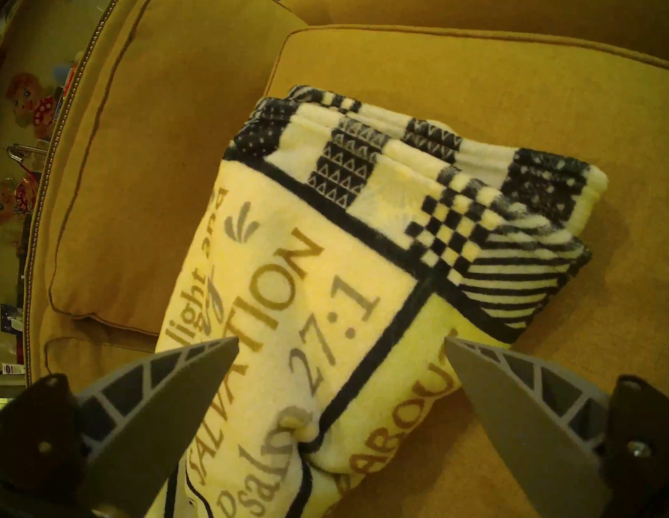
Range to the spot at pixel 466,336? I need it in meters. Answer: 0.179 meters.
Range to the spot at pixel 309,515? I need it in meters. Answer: 0.196 meters.
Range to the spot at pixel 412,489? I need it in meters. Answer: 0.239 meters.
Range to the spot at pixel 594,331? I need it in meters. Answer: 0.176 meters.
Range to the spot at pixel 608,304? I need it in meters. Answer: 0.173 meters.
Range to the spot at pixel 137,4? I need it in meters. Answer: 0.401 meters.
